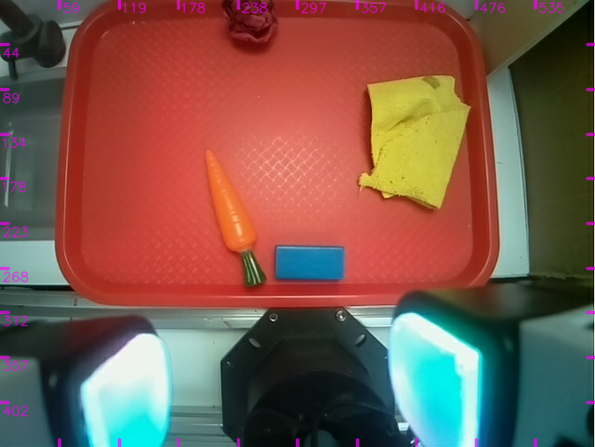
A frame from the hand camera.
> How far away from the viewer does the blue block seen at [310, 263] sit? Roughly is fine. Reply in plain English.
The camera sees the blue block seen at [310, 263] at a depth of 27 centimeters.
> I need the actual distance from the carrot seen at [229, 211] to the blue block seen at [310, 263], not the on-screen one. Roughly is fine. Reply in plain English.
The blue block seen at [310, 263] lies at a distance from the carrot seen at [229, 211] of about 9 centimeters.
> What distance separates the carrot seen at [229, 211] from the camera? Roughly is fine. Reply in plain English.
The carrot seen at [229, 211] sits 27 centimeters from the camera.
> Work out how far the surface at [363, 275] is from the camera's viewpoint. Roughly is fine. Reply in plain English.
From the viewpoint of this photo, the surface at [363, 275] is 28 centimeters away.
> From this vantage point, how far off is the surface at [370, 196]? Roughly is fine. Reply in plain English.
The distance from the camera to the surface at [370, 196] is 29 centimeters.
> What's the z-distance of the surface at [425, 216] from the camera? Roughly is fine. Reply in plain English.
From the viewpoint of this photo, the surface at [425, 216] is 29 centimeters away.
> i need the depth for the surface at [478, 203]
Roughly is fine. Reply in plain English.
In camera coordinates, the surface at [478, 203] has a depth of 29 centimeters.
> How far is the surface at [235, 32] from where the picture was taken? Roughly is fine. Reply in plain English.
The distance between the lens and the surface at [235, 32] is 28 centimeters.
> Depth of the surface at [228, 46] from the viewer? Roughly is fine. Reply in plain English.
The photo places the surface at [228, 46] at a depth of 29 centimeters.
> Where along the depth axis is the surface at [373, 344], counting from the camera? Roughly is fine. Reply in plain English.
The surface at [373, 344] lies at roughly 26 centimeters from the camera.
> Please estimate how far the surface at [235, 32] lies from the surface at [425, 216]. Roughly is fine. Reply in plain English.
The surface at [425, 216] lies at a distance from the surface at [235, 32] of about 25 centimeters.
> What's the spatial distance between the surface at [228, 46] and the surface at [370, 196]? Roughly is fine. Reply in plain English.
The 3D distance between the surface at [228, 46] and the surface at [370, 196] comes to 20 centimeters.
